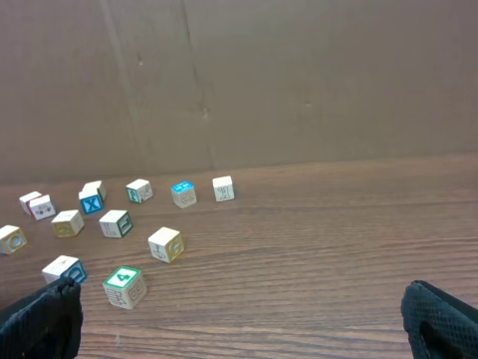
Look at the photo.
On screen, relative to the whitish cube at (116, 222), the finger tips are lower.
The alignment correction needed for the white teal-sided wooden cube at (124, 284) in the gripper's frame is 5 inches left and 7 inches down.
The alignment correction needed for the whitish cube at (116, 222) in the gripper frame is 8 inches left and 7 inches down.
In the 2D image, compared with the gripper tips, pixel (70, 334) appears lower.
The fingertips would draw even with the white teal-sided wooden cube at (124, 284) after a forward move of 7 inches.
